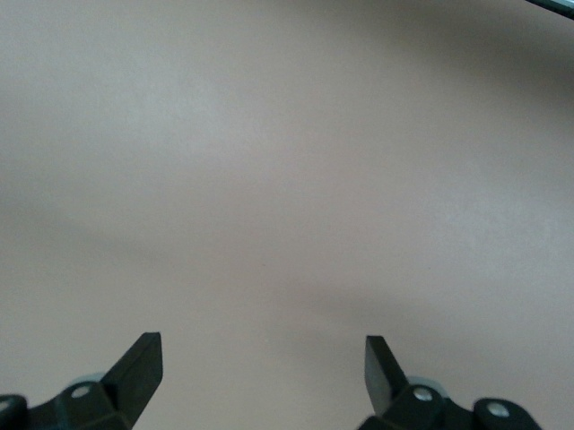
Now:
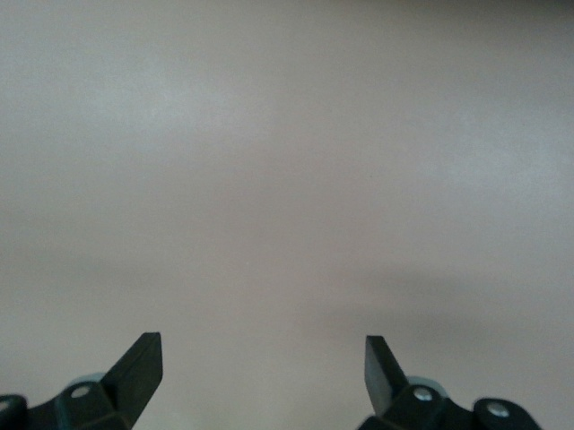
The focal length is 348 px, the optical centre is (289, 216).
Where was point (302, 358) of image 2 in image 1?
out of view
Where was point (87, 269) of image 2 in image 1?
[72, 310]
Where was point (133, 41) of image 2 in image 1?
[188, 61]
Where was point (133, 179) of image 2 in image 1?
[152, 216]
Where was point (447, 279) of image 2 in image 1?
hidden
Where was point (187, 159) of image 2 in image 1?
[222, 207]
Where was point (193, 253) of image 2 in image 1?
[204, 316]
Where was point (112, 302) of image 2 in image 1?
[93, 355]
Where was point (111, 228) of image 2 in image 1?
[113, 268]
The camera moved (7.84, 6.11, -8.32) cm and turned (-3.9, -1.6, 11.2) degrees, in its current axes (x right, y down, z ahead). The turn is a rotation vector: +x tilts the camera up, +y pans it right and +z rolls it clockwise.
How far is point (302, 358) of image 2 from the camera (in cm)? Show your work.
Match in image 1: out of view, so can't triangulate
Estimated depth: about 58.0 cm
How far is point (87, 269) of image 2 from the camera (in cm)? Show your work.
Match in image 1: (72, 310)
Lens distortion: small
With the camera's turn undone = (72, 310) rotated by (3.9, 1.6, -11.2) degrees = (108, 322)
Shift in y = 322 - 269 = 53 px
Pixels from centre = 322 - 216 = 106 px
Depth = (focal length * move down - pixels from centre * move ahead) / shift = (348 * 6.11 - 106 * (-8.32)) / 53 = (2126.28 - (-881.92)) / 53 = 3008.2 / 53 = 56.8 cm
